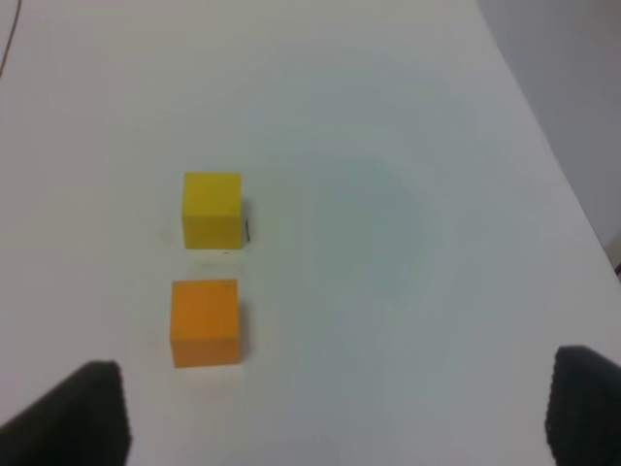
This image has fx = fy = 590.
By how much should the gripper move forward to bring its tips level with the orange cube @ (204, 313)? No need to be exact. 21 centimetres.
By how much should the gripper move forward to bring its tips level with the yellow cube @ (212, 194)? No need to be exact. 30 centimetres.
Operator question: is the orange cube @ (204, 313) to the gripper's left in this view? Yes.
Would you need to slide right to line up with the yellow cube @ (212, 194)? No.
